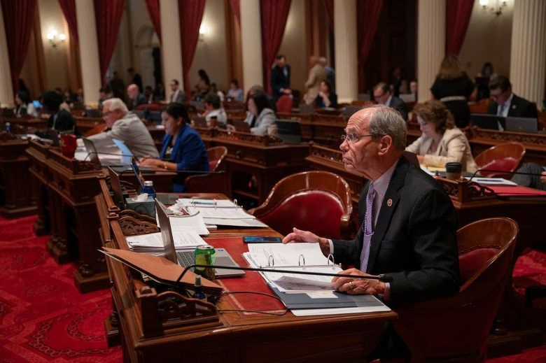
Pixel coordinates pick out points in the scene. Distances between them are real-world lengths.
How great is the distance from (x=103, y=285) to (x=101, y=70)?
361 inches

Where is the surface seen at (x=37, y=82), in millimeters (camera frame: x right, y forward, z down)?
(-6909, 16531, -2916)

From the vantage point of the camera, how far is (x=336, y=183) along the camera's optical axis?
289 cm

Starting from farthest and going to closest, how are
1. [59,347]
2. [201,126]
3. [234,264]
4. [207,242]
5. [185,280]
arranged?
[201,126], [59,347], [207,242], [234,264], [185,280]

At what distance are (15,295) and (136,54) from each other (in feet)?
50.1

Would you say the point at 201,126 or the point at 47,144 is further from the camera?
the point at 201,126

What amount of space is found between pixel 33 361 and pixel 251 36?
30.4ft

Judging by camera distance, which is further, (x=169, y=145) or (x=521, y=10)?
(x=521, y=10)

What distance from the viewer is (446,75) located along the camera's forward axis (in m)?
5.83

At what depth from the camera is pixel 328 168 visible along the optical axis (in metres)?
4.42

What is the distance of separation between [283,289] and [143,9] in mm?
17213

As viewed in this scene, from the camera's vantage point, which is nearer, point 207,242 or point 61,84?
point 207,242

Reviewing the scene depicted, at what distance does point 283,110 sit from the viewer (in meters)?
9.10

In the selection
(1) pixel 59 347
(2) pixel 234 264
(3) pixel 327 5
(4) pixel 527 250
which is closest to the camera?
(2) pixel 234 264

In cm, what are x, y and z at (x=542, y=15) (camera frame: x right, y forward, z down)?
(337, 705, -207)

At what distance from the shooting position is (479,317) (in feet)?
6.10

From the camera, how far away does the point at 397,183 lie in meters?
1.90

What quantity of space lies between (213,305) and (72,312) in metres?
2.53

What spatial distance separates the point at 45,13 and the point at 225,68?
5.60 meters

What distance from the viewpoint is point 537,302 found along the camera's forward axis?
339cm

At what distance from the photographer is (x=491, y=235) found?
2.03 meters

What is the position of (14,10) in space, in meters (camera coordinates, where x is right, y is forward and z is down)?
(-5.89, 12.84, -3.89)

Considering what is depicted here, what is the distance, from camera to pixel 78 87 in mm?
17125
